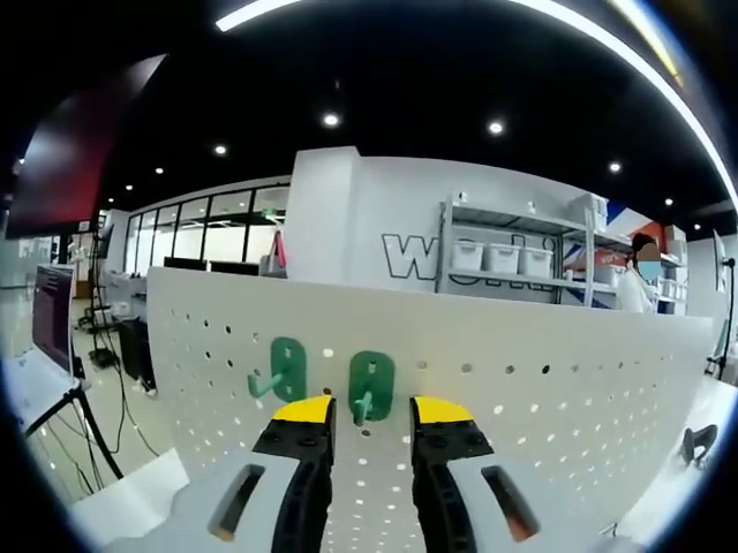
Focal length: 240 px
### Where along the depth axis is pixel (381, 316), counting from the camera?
~12.7 cm

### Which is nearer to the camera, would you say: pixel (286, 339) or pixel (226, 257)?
Pixel (286, 339)

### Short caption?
Gripper facing green hooks on a pegboard

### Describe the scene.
A gripper with yellow-tipped jaws faces a white perforated board holding two green hooks. Behind it is a bright office-like room with a black ceiling, metal shelves of white bins and a person near the shelves. A screen on a stand and some cables are on the left.

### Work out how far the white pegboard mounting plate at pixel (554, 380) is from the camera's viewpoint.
~10.9 cm

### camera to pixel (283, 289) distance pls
~13.7 cm

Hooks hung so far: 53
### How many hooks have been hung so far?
53 hooks

